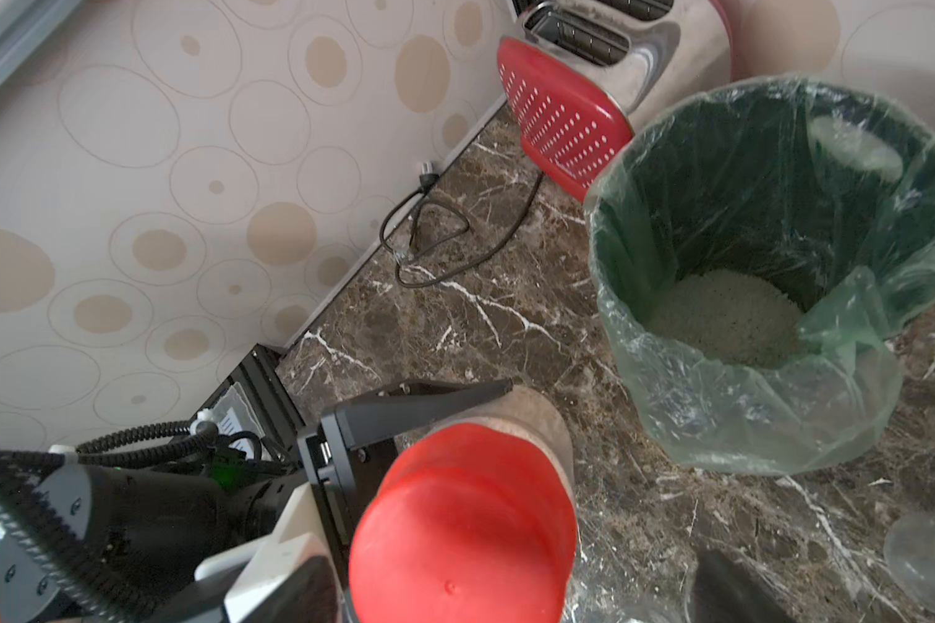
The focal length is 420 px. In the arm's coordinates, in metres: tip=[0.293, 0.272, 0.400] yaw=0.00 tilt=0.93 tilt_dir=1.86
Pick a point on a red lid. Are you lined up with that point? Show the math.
Red lid: pixel (468, 528)
Going straight down, the gripper lands at: (544, 570)
Offset right in the image ≈ -0.018 m
Offset up in the image ≈ 0.009 m
Image right, in the arm's axes = (cos(yaw), sin(yaw)) = (cos(0.00), sin(0.00)) = (1.000, 0.000)
Image up, in the arm's axes = (-sin(yaw), cos(yaw)) = (0.000, 1.000)
Move = offset right × image right + offset up × image up = -0.018 × (1.000, 0.000) + 0.009 × (0.000, 1.000) = (-0.018, 0.009) m
Target = tip + move = (0.293, 0.272) + (-0.018, 0.009) = (0.275, 0.281) m
Length of the move = √((-0.018)² + 0.009²) = 0.02012 m
Lined up (within 0.02 m)? 0.02012 ≥ 0.02, so no
